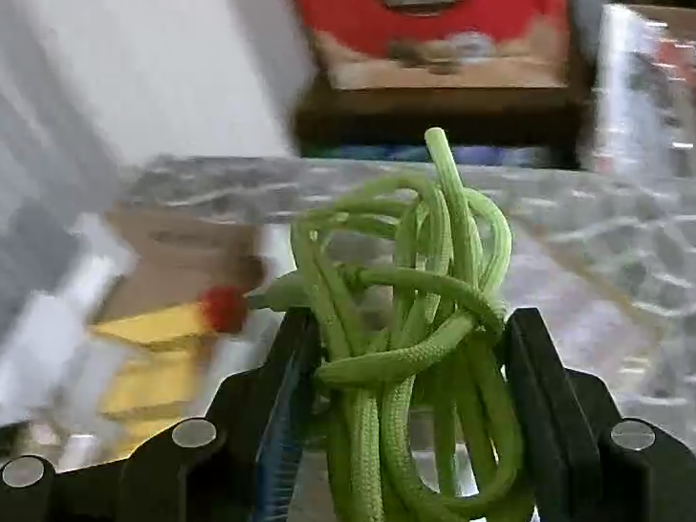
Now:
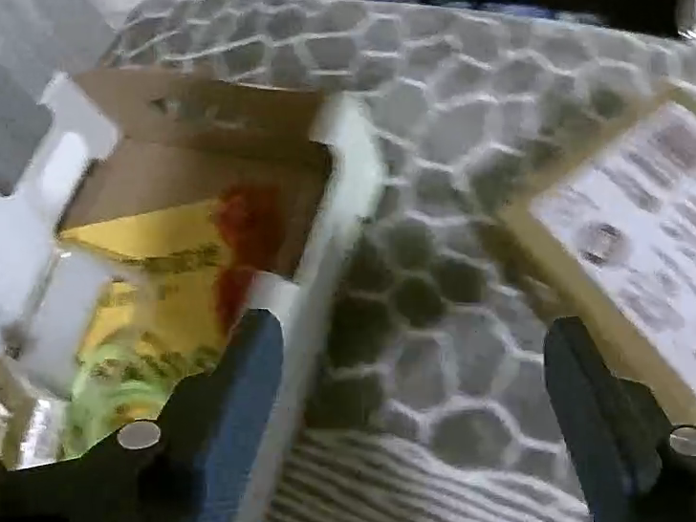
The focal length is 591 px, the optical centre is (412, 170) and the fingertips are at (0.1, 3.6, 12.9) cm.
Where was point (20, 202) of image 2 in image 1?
[60, 302]
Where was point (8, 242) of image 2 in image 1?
[50, 329]
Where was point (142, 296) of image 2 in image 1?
[153, 370]
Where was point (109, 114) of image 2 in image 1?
[127, 242]
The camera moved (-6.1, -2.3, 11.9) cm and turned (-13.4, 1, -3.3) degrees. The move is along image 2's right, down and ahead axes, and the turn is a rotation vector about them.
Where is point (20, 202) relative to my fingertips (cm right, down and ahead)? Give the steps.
Same point in image 1: (60, 302)
Lens distortion: too large to triangulate
Depth ≈ 26.1 cm
Right of the camera ≈ -20.6 cm
Down from the camera ≈ 1.7 cm
Offset = (right, down, depth) - fingertips = (-20.6, 1.7, 26.1) - (0.1, 3.6, 12.9) = (-20.7, -1.9, 13.2) cm
If I closed now, would that point be between the fingertips? no
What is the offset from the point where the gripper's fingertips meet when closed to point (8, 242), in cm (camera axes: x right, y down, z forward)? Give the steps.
Same point in image 1: (50, 329)
Lens distortion: too large to triangulate
Depth ≈ 25.5 cm
Right of the camera ≈ -21.1 cm
Down from the camera ≈ 3.8 cm
Offset = (right, down, depth) - fingertips = (-21.1, 3.8, 25.5) - (0.1, 3.6, 12.9) = (-21.2, 0.2, 12.6) cm
If I closed now, would that point be between the fingertips? no
